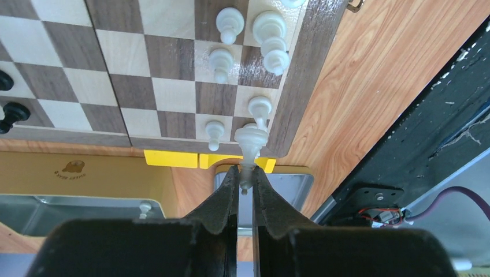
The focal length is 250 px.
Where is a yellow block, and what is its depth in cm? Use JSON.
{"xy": [159, 158], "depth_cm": 24.1}
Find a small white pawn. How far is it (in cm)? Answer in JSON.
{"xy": [230, 21], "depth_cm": 13.8}
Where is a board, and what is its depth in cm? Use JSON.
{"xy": [114, 73], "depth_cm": 16.9}
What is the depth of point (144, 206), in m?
0.344
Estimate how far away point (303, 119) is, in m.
0.241
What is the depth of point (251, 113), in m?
0.196
